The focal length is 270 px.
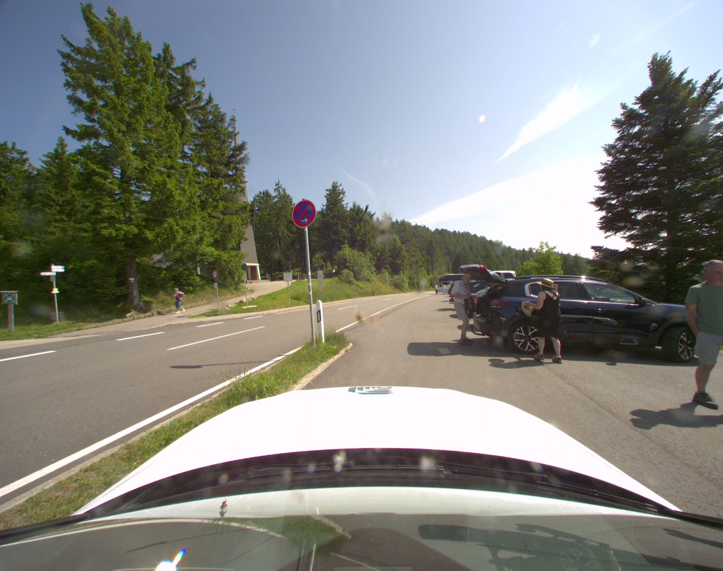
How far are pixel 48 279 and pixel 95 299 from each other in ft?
7.80

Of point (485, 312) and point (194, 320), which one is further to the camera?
point (194, 320)

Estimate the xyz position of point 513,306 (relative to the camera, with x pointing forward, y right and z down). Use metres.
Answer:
(5.79, 3.15, 0.48)

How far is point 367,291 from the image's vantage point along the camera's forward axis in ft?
149

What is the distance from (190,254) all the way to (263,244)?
43777 mm

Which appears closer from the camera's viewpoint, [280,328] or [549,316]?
[549,316]

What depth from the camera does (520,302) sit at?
18.1 ft

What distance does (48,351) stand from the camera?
7306 millimetres

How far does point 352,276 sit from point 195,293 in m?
24.8

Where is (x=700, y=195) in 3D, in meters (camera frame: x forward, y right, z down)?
(10.36, 12.80, -3.33)

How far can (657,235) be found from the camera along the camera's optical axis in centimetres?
1107

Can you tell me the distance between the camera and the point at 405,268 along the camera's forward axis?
76100 mm

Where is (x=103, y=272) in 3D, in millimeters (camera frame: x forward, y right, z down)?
(15824, -15410, -647)

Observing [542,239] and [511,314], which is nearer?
[511,314]

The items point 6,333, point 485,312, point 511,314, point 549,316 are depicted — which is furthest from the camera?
point 6,333

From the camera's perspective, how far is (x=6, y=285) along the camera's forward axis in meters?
16.2

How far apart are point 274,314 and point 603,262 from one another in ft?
58.9

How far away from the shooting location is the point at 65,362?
607 centimetres

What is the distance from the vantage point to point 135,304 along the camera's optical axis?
17.6 metres

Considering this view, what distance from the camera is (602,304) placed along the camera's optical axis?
215 inches

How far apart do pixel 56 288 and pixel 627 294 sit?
2677 cm

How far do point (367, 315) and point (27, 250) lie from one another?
955 inches

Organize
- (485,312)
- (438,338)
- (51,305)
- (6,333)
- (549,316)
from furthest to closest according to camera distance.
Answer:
(51,305), (6,333), (438,338), (485,312), (549,316)
